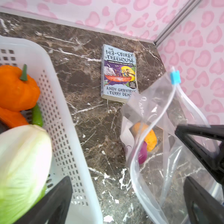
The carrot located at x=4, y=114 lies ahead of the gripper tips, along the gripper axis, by 14 centimeters.
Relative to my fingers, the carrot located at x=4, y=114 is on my left.
